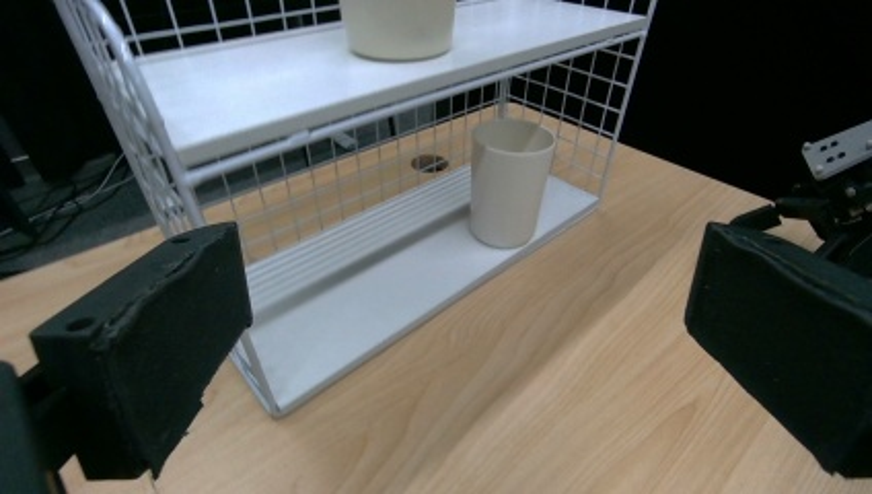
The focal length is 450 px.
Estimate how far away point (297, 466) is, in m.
0.285
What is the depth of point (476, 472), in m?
0.285
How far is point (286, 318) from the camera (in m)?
0.361
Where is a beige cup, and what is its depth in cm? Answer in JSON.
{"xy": [509, 184], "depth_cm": 37.9}
